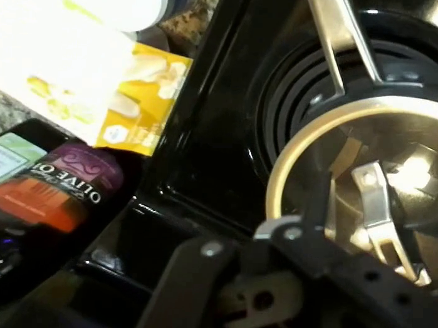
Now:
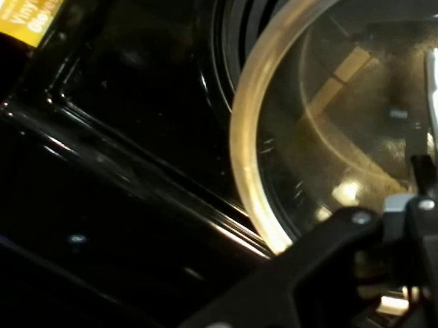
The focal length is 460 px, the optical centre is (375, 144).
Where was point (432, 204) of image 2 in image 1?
moved
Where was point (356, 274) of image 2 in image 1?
on the gripper
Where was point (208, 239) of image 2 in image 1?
hidden
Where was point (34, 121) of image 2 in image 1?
[153, 205]
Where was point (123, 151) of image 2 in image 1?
[209, 218]
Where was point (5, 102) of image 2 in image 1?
[135, 196]
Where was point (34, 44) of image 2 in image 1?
[147, 153]
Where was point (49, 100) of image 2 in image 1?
[161, 192]
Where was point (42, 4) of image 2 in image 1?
[150, 128]
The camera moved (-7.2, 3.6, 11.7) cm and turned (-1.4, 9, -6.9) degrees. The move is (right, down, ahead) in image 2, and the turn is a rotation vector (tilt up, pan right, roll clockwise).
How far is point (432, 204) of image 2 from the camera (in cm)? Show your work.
Match in image 1: it moved, so can't triangulate
Depth ~ 13.0 cm
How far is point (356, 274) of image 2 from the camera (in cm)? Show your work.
Match in image 1: it moves with the camera, so can't triangulate
Depth ~ 11.7 cm
